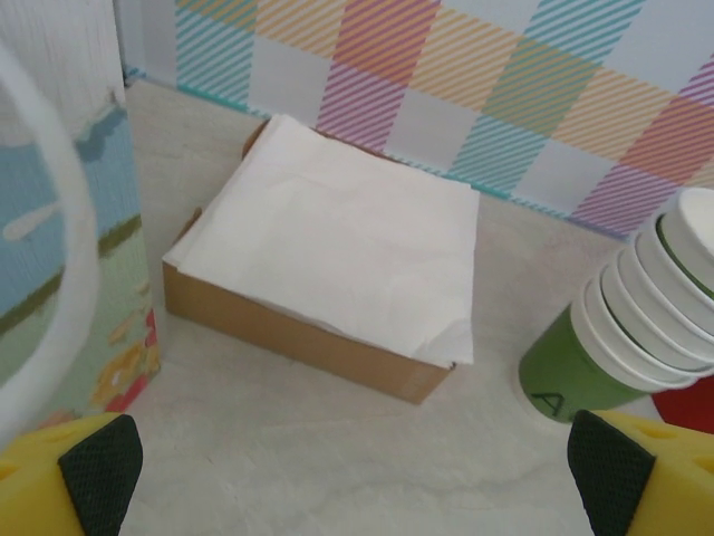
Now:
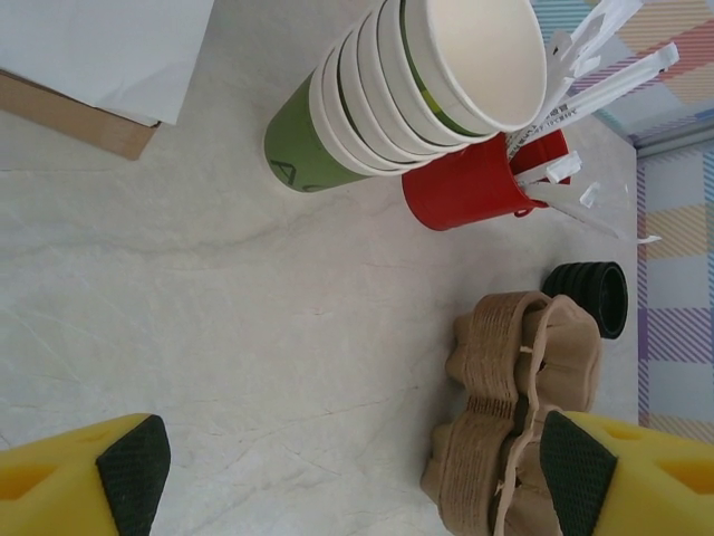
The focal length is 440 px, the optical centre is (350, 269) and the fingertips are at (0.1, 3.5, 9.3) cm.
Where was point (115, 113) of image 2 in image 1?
[424, 361]
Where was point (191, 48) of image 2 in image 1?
[466, 308]
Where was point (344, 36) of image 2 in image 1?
[597, 271]
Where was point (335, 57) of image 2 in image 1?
[595, 287]
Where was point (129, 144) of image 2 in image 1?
[422, 388]
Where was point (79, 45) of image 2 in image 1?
[398, 316]
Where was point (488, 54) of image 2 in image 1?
out of view
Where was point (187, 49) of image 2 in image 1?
[463, 309]
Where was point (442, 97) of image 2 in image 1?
out of view
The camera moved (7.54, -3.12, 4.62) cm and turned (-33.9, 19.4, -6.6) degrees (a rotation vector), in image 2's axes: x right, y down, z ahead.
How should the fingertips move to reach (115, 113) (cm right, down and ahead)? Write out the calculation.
Same point in image 1: (424, 361)
Lens distortion: small
Corrected for the turn = (424, 361) rotated by (33.9, -19.4, 6.6) degrees = (274, 87)
Parallax in x = 274 - 115 = 159 px
Pixels from centre = 274 - 350 = -76 px
Depth = (focal length * move right - pixels from centre * move ahead) / parallax = (440 * 7.54 - (-76) * 4.62) / 159 = (3317.6 - (-351.12)) / 159 = 3668.72 / 159 = 23.1 cm
Right of the camera ~ -12.5 cm
Down from the camera ~ -8.3 cm
Offset = (right, down, depth) - fingertips = (-12.5, -8.3, 23.1) - (0.1, 3.5, 9.3) = (-12.6, -11.8, 13.8) cm
Between the fingers? no
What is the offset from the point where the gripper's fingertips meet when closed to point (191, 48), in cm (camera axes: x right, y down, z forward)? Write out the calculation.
Same point in image 1: (466, 308)
Lens distortion: small
Corrected for the turn = (466, 308) rotated by (33.9, -19.4, 6.6) degrees = (326, 34)
Parallax in x = 326 - 191 = 135 px
Pixels from centre = 326 - 350 = -24 px
Depth = (focal length * move right - pixels from centre * move ahead) / parallax = (440 * 7.54 - (-24) * 4.62) / 135 = (3317.6 - (-110.88)) / 135 = 3428.48 / 135 = 25.4 cm
Right of the camera ~ -9.3 cm
Down from the camera ~ -12.9 cm
Offset = (right, down, depth) - fingertips = (-9.3, -12.9, 25.4) - (0.1, 3.5, 9.3) = (-9.4, -16.4, 16.1) cm
Between the fingers? no
